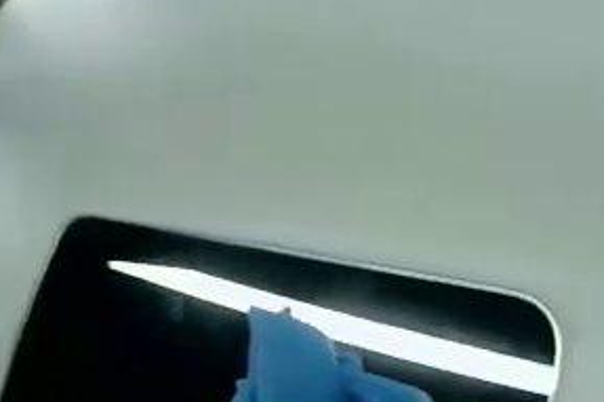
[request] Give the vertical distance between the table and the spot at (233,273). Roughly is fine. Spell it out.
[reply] zero centimetres
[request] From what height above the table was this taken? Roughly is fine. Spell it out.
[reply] fourteen centimetres
